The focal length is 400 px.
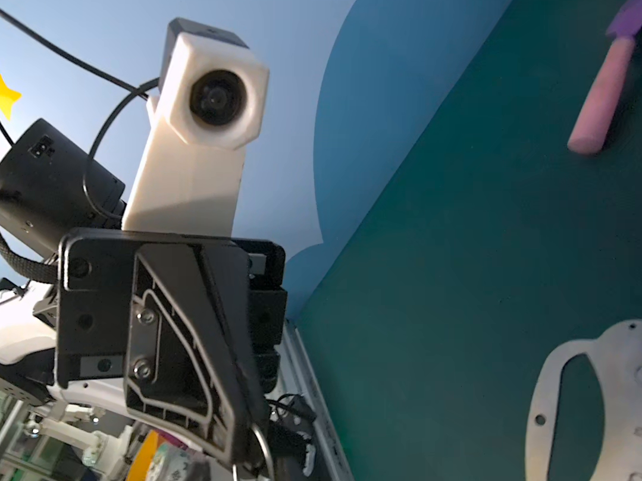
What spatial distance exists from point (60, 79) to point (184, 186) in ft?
2.001

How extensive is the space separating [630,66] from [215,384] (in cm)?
50.4

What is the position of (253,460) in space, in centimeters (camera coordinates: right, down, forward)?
(-1.8, 5.4, 10.2)

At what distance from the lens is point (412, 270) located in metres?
0.560

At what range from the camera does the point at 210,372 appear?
0.109 metres

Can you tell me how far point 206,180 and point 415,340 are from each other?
384mm

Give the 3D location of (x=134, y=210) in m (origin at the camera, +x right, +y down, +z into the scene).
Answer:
(-0.077, -0.012, 0.153)

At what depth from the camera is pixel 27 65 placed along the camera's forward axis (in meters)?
0.569

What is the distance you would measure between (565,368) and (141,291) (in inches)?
13.20

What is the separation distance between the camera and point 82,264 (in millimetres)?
139

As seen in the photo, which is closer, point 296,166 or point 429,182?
point 429,182

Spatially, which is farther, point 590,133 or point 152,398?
point 590,133

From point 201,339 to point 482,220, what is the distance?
1.468ft

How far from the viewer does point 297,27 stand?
0.671 metres

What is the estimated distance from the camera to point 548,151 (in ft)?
1.573

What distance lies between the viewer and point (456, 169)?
23.52 inches

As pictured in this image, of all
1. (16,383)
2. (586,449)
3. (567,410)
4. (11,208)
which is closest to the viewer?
(11,208)

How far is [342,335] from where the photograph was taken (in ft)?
2.009

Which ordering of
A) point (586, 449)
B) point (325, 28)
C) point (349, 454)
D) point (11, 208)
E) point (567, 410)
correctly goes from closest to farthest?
point (11, 208)
point (586, 449)
point (567, 410)
point (349, 454)
point (325, 28)

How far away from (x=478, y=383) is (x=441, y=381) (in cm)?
4.1

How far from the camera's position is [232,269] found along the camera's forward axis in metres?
0.143

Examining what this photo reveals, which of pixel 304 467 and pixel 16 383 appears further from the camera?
pixel 304 467

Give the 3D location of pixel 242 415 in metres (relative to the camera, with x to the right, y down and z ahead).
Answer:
(-0.021, 0.043, 0.102)
